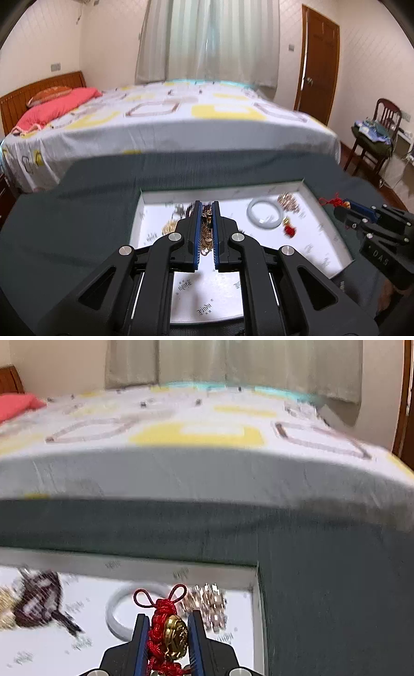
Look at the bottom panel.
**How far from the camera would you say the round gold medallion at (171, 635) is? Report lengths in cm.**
I'd estimate 10.8 cm.

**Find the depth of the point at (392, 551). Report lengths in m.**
Estimated at 0.384 m.

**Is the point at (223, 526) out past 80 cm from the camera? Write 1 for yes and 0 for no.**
0

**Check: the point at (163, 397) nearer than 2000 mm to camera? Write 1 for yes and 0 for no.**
1

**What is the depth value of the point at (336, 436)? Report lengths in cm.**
The point at (336, 436) sits about 68.6 cm away.

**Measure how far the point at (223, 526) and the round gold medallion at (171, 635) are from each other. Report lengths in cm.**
Looks like 31.4 cm.

